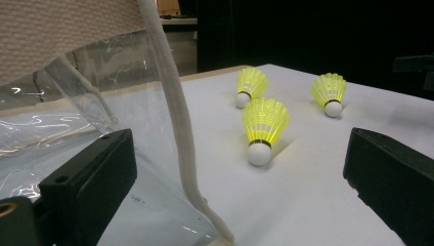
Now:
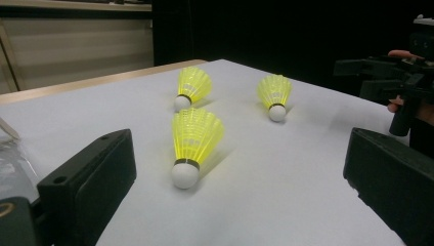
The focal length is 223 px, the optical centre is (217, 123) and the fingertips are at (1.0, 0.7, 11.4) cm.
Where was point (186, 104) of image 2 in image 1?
[247, 99]
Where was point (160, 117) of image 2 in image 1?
[224, 111]
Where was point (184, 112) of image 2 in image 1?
[256, 101]
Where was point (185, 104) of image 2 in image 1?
[246, 99]
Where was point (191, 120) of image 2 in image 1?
[263, 108]
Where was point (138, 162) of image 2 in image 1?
[214, 145]
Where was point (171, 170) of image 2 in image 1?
[247, 149]
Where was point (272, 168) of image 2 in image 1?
[335, 155]
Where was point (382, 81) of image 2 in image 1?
out of view
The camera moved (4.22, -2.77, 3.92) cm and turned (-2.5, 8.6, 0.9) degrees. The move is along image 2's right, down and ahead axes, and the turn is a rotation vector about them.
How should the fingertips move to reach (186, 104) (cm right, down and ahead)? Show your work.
Same point in image 1: (247, 99)
Lens distortion: small
With the camera's turn undone = (247, 99) rotated by (2.5, -8.6, -0.9) degrees = (213, 89)
Parallax in x = 213 - 186 = 27 px
Pixels from centre = 213 - 217 = -4 px
Depth = (focal length * move right - pixels from centre * move ahead) / parallax = (223 * 4.22 - (-4) * 3.92) / 27 = (941.06 - (-15.68)) / 27 = 956.74 / 27 = 35.4 cm
Right of the camera = (x - centre x) * depth / focal length = (186 - 217) * 35.4 / 223 = -4.9 cm
Down from the camera = (y - centre y) * depth / focal length = (104 - 123) * 35.4 / 223 = -3.0 cm
From the fingertips = (right, down, depth) - fingertips = (-4.9, -3.0, 35.4) - (1.0, 0.7, 11.4) = (-5.9, -3.7, 24.0) cm
Is that point where the fingertips would close? no
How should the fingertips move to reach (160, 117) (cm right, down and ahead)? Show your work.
Same point in image 1: (224, 111)
Lens distortion: small
With the camera's turn undone = (224, 111) rotated by (2.5, -8.6, -0.9) degrees = (190, 101)
Parallax in x = 190 - 160 = 30 px
Pixels from centre = 190 - 217 = -27 px
Depth = (focal length * move right - pixels from centre * move ahead) / parallax = (223 * 4.22 - (-27) * 3.92) / 30 = (941.06 - (-105.84)) / 30 = 1046.9 / 30 = 34.9 cm
Right of the camera = (x - centre x) * depth / focal length = (160 - 217) * 34.9 / 223 = -8.9 cm
Down from the camera = (y - centre y) * depth / focal length = (117 - 123) * 34.9 / 223 = -0.9 cm
From the fingertips = (right, down, depth) - fingertips = (-8.9, -0.9, 34.9) - (1.0, 0.7, 11.4) = (-9.9, -1.6, 23.5) cm
Is that point where the fingertips would close? no
